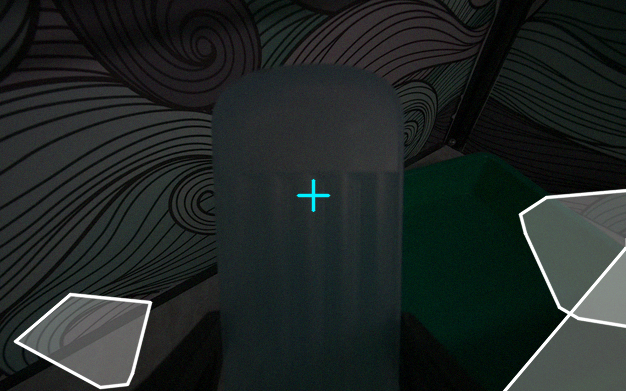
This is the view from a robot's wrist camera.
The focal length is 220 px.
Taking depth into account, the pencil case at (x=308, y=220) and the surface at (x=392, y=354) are 54 mm apart.
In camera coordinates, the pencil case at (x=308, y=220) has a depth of 71 mm.
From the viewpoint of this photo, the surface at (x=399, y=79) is 318 mm away.
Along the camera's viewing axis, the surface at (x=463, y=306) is 242 mm out.
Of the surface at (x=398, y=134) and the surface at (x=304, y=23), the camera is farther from the surface at (x=304, y=23).
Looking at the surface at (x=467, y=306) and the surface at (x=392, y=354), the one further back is the surface at (x=467, y=306).
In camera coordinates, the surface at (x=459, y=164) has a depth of 306 mm.
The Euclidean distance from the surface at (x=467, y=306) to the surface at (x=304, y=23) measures 328 mm.
